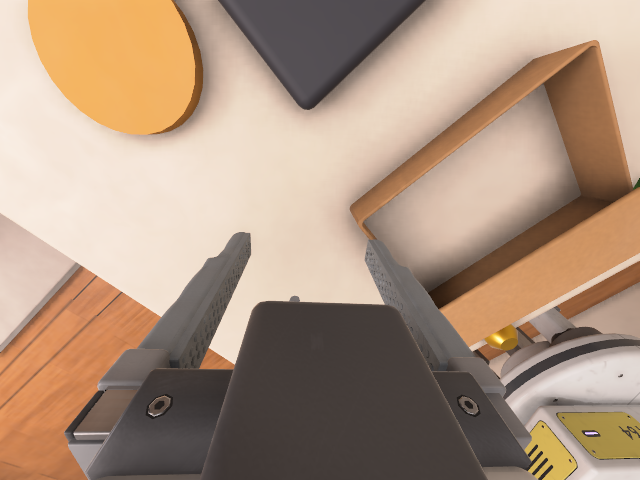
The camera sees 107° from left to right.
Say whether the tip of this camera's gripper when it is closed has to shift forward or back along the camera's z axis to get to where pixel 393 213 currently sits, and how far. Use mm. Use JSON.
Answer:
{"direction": "forward", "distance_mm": 55}

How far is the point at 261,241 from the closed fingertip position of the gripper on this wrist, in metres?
0.076

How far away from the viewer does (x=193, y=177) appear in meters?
0.199

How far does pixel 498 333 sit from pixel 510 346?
21mm

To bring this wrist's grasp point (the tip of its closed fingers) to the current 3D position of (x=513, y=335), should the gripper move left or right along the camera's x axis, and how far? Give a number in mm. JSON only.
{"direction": "right", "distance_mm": 229}

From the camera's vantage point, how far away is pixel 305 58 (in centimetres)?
14.8

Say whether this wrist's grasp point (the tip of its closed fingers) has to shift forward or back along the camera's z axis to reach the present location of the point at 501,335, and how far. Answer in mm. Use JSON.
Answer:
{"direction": "forward", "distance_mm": 106}

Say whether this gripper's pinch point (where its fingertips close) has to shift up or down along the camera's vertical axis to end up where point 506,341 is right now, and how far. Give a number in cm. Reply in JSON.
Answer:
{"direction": "down", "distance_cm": 11.1}

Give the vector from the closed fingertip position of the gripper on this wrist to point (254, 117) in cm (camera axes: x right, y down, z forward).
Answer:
(-4.3, -9.9, 1.5)

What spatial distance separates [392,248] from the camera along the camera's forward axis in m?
0.238

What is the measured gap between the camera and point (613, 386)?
14.49 inches

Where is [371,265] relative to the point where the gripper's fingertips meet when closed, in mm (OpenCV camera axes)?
(41, 12, -12)

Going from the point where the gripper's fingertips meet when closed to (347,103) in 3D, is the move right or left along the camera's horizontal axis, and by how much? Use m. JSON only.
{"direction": "right", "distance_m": 0.028}

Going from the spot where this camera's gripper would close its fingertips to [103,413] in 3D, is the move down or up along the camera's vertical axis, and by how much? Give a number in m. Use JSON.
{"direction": "down", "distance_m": 0.035}

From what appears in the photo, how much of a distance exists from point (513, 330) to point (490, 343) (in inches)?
1.14

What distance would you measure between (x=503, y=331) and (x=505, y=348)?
0.021 meters

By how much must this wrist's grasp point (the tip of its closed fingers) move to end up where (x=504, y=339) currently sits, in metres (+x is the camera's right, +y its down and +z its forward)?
(0.218, 0.109, 0.104)

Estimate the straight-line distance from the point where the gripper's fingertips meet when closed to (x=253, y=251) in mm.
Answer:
85

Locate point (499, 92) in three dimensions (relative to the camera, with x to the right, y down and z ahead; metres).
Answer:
(0.133, -0.109, 0.176)

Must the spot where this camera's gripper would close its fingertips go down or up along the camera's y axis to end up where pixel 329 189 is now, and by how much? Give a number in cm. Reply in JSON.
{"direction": "up", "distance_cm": 4.9}
